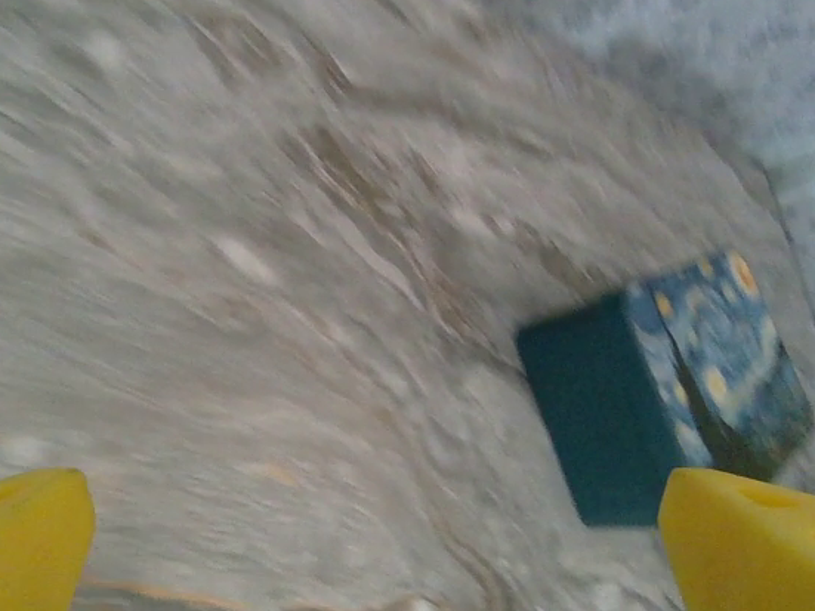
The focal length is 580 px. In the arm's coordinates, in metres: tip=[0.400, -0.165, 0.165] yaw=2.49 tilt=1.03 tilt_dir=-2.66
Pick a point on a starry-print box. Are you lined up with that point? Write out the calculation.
Starry-print box: at (670, 375)
Where the gripper would land if lowered vertically: (137, 531)
Gap right in the image ≈ 0.231 m
Gap up in the image ≈ 0.075 m
Image right, in the arm's axes = (cos(yaw), sin(yaw)) = (cos(2.49), sin(2.49)) = (-0.795, 0.606)
Image up, in the arm's axes = (-sin(yaw), cos(yaw)) = (-0.606, -0.795)
Move = gap right × image right + gap up × image up = 0.231 × (-0.795, 0.606) + 0.075 × (-0.606, -0.795) = (-0.229, 0.080) m
Goal = tip + move = (0.400, -0.165) + (-0.229, 0.080) = (0.171, -0.085) m
Length of the move = √((-0.229)² + 0.080²) = 0.243 m
Lined up (within 0.02 m)? 0.243 ≥ 0.02, so no
